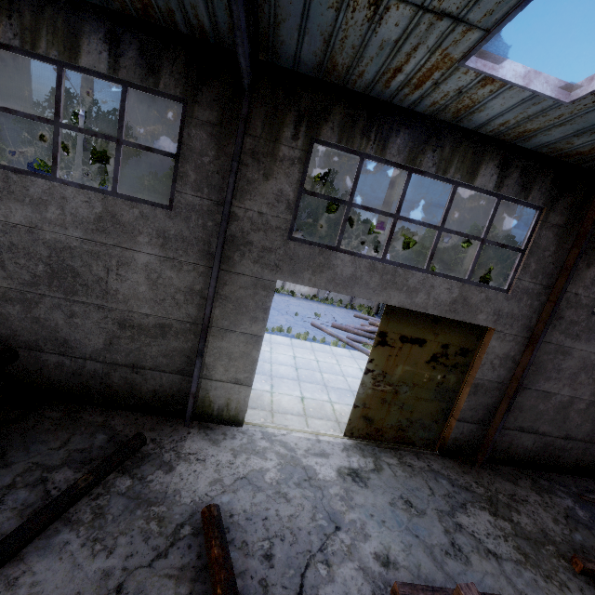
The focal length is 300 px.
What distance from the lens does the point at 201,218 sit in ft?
20.1

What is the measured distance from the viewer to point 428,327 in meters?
7.52

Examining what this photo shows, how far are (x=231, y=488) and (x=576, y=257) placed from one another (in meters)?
9.12

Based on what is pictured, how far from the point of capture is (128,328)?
6582 millimetres

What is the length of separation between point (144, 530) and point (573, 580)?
7949 millimetres

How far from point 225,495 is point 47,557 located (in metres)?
2.59

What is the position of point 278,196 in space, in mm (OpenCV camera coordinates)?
(-396, -2094, 6176)

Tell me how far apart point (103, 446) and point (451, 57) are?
919 centimetres

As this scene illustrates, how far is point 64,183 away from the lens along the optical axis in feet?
19.0

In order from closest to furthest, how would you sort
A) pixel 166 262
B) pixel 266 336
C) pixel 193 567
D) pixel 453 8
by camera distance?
1. pixel 453 8
2. pixel 193 567
3. pixel 166 262
4. pixel 266 336

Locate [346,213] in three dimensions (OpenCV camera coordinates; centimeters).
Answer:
(106, -183, 645)

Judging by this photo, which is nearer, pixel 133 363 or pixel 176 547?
pixel 176 547

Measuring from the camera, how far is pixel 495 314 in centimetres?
736

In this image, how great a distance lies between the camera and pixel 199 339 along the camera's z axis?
6543 millimetres

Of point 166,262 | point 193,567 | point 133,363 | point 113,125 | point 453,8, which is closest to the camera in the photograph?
point 453,8

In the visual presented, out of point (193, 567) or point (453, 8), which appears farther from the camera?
point (193, 567)

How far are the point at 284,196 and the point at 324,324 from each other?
1253 centimetres

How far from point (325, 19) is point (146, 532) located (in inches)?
324

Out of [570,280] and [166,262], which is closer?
[166,262]

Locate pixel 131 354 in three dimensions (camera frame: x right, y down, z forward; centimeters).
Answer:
(-376, 130, 674)

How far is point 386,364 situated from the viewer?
25.2 feet

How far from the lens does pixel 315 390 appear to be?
1030 cm

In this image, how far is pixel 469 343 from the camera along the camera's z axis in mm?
7750
